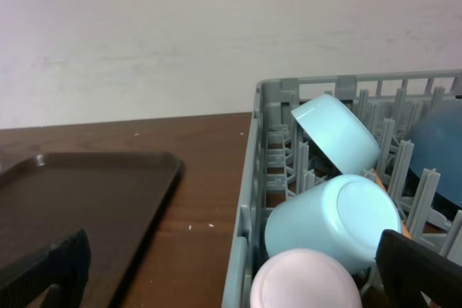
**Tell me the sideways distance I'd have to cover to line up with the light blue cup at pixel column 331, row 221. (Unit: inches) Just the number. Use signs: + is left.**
-2

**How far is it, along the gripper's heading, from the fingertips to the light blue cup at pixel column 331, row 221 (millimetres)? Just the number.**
64

